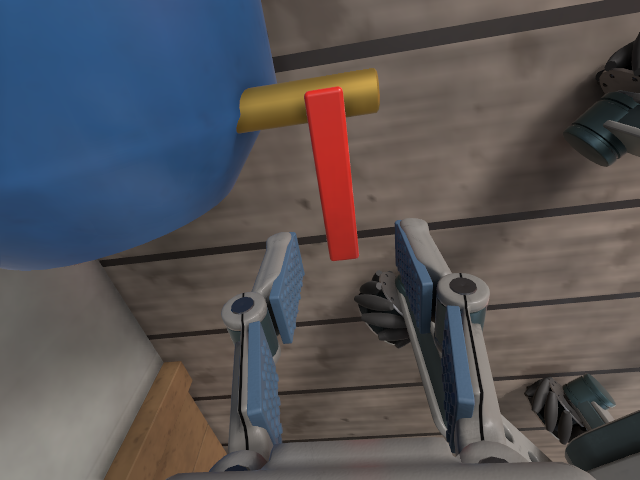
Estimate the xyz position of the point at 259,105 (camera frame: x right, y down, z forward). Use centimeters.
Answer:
(-2.8, -6.3, 14.8)

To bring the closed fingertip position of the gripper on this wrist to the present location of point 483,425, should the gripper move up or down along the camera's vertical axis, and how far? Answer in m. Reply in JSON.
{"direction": "down", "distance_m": 0.030}

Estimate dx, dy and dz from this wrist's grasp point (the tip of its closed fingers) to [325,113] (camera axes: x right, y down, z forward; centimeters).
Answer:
(-1.0, -6.3, -0.6)

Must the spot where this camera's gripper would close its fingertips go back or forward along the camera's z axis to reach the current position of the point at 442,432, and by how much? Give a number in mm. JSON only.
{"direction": "forward", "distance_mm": 157}

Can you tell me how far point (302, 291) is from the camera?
0.54 meters

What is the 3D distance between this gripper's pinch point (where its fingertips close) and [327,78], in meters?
0.09

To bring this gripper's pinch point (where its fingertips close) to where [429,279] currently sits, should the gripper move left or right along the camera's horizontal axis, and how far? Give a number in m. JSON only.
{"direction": "right", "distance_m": 0.024}

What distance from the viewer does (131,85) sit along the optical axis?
110mm

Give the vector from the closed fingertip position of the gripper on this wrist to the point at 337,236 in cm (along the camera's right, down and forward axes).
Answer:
(-0.3, -1.3, 2.6)

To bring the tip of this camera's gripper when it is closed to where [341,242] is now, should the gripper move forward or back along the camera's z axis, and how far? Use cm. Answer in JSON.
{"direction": "forward", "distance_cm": 2.8}

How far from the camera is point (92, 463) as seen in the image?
1.508ft

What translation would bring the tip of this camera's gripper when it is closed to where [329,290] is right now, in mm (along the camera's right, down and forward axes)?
(4, 75, 400)

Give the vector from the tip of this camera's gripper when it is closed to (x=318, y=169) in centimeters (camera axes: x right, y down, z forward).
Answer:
(-1.3, -4.3, 0.7)

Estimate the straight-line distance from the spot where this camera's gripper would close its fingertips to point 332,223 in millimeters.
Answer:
30

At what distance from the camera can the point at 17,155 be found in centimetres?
10.0

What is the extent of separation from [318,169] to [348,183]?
15 millimetres

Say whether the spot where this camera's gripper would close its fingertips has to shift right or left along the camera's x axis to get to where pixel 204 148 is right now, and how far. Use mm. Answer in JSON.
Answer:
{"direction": "left", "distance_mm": 65}

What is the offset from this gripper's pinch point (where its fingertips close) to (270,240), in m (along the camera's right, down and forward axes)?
(-0.034, -0.011, 0.002)

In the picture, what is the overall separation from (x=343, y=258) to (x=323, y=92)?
0.268 ft

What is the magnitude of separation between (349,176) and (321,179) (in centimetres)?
1.3
